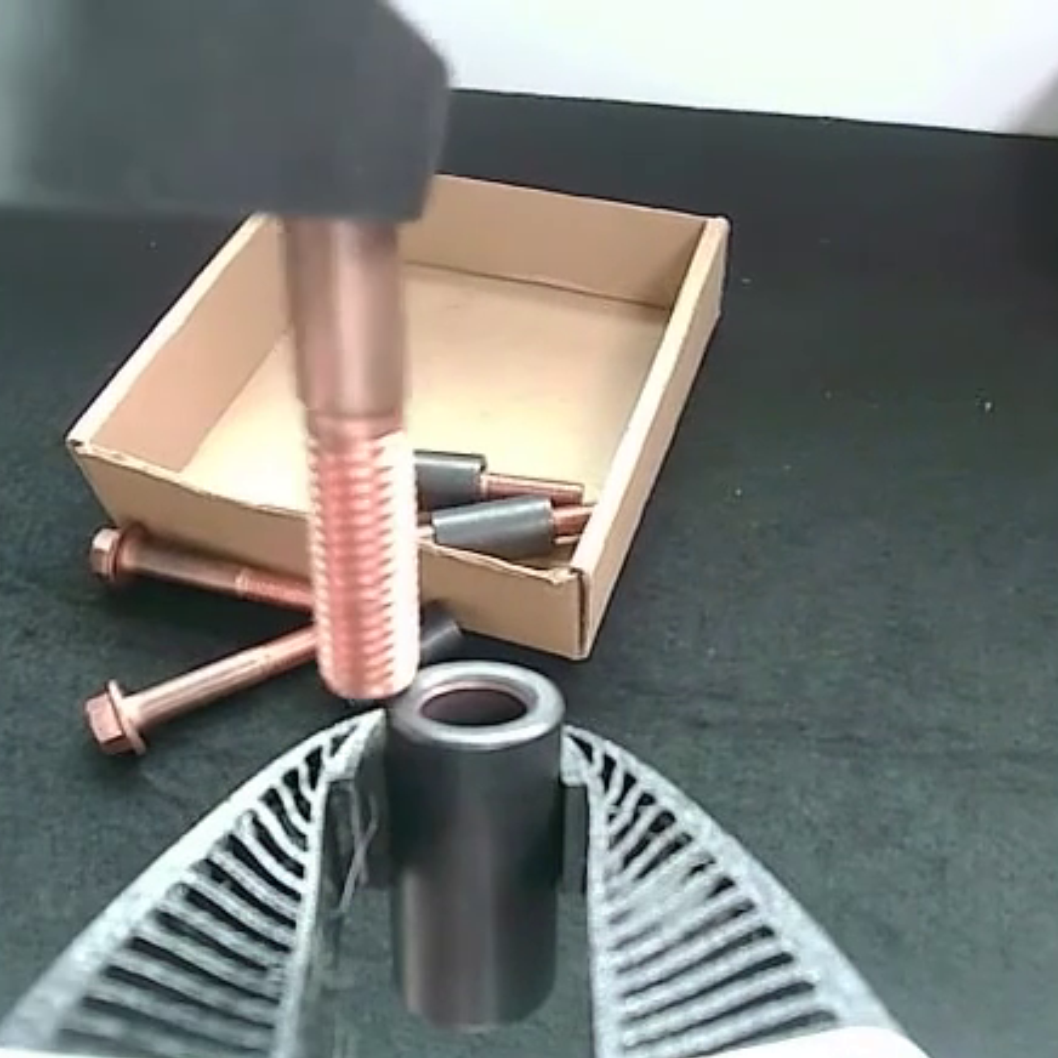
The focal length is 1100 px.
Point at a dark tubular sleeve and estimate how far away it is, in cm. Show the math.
Position in the image: (474, 877)
Edges: (474, 661), (474, 1027)
Size in the image = 1027 - 661 = 366 px
Physical size ≈ 4.2 cm
Distance from the camera = focal length · physical size / size in the image = 1100 · 4.2 / 366 = 12.6 cm
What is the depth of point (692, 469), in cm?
37.5
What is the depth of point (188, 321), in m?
0.369
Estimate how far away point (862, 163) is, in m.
0.485
